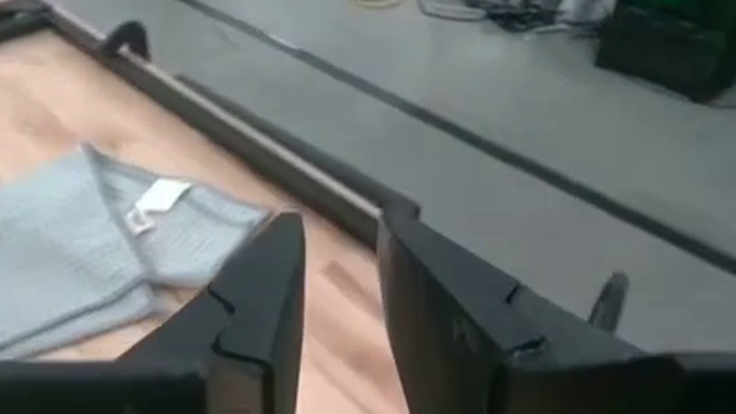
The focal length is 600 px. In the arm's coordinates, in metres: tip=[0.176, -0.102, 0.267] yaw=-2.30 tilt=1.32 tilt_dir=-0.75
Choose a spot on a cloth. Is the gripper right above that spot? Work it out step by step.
Cloth: pixel (23, 273)
Where the gripper would land: below the picture
Error right in the picture: about -0.189 m
Error up in the picture: about 0.235 m
Picture right, in the arm's axes = (cos(yaw), sin(yaw)) = (cos(-2.30), sin(-2.30)) = (-0.666, -0.746)
Picture up, in the arm's axes = (-sin(yaw), cos(yaw)) = (0.746, -0.666)
Move = error right * picture right + error up * picture up = -0.189 * (-0.666, -0.746) + 0.235 * (0.746, -0.666) = (0.301, -0.016) m
Goal = tip + move = (0.176, -0.102) + (0.301, -0.016) = (0.477, -0.118) m
Distance to move = sqrt(0.301^2 + (-0.016)^2) = 0.301 m
Lined up (within 0.02 m)? 0.301 >= 0.02, so no
